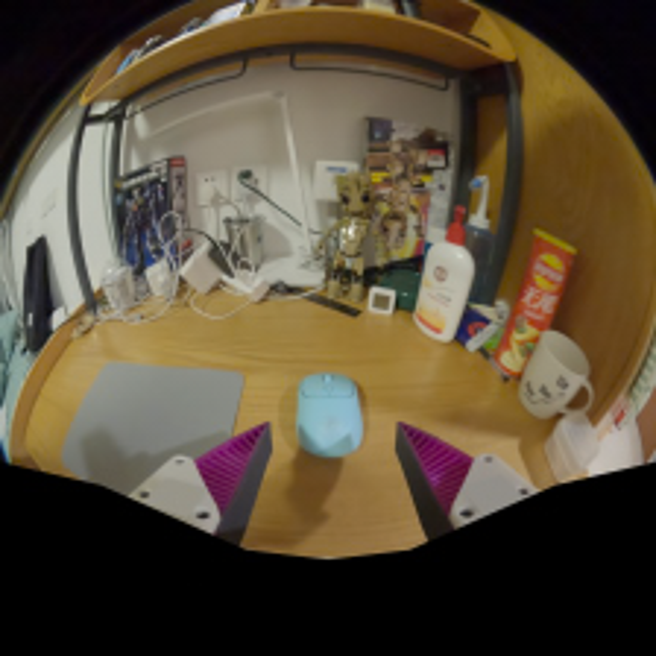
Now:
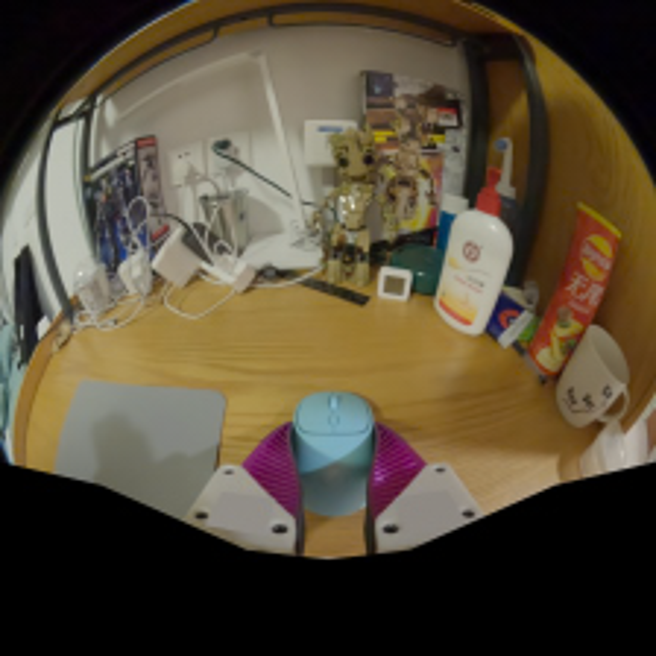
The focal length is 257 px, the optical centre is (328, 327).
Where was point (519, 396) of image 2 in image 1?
[482, 389]
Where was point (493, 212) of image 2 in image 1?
[458, 241]
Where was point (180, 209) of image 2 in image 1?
[204, 226]
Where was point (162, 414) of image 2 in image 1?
[189, 387]
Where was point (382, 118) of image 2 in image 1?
[379, 161]
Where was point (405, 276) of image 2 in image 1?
[390, 294]
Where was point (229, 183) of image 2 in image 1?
[248, 209]
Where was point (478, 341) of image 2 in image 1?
[449, 346]
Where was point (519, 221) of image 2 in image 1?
[493, 247]
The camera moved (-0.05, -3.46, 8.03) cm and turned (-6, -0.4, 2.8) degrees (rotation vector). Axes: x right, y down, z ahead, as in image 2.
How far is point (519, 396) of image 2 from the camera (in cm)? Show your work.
Same point in image 1: (482, 389)
Lens distortion: too large to triangulate
Estimated depth ≈ 21.6 cm
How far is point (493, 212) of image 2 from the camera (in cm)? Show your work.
Same point in image 1: (458, 241)
Lens distortion: too large to triangulate
Estimated depth ≈ 20.3 cm
